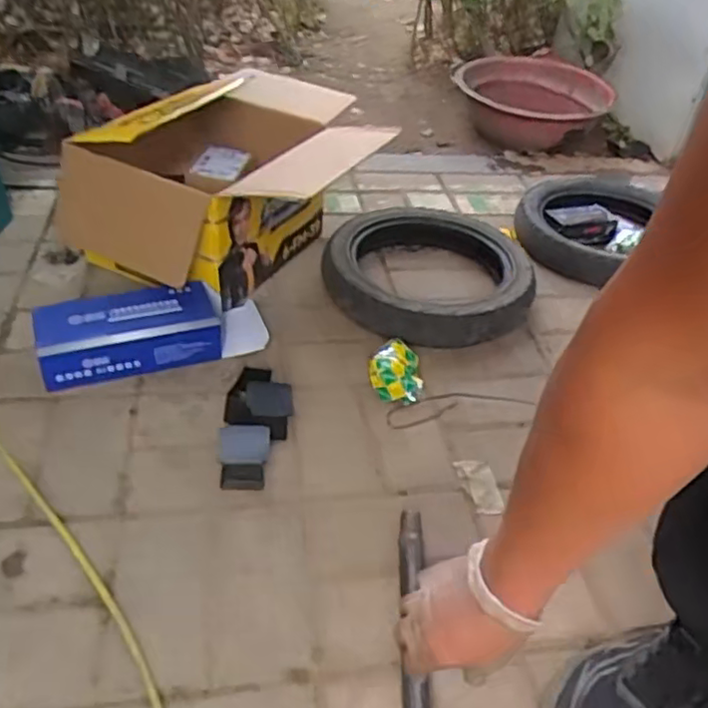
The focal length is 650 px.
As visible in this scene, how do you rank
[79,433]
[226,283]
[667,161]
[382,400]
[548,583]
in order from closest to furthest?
[548,583], [79,433], [382,400], [226,283], [667,161]

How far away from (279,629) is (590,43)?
5.687 ft

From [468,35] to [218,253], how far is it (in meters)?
1.632

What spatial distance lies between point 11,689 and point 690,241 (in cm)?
63.9

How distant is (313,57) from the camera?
2.036 meters

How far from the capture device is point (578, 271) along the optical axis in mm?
1172

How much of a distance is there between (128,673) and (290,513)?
23.1 cm

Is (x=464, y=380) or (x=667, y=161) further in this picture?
(x=667, y=161)

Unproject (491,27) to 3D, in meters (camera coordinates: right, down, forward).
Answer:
(0.445, -1.060, 2.124)

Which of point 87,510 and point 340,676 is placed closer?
point 340,676

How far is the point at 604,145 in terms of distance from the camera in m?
1.661

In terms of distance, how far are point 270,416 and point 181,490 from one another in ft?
0.454

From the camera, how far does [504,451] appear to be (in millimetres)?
851

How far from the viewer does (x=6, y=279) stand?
3.382 ft

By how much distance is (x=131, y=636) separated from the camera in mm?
621

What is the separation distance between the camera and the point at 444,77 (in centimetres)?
206.8

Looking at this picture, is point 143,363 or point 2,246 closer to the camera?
point 143,363

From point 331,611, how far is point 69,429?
39.8 cm

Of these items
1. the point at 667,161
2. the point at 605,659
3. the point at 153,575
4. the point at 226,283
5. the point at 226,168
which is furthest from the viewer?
the point at 667,161

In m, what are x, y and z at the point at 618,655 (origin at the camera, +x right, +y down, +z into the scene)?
(0.240, 0.273, 0.593)

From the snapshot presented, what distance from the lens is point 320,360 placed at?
97.2 cm

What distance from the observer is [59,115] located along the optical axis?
1375 millimetres

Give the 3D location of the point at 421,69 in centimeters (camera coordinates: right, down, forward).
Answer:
(21.8, -92.4, 212.3)
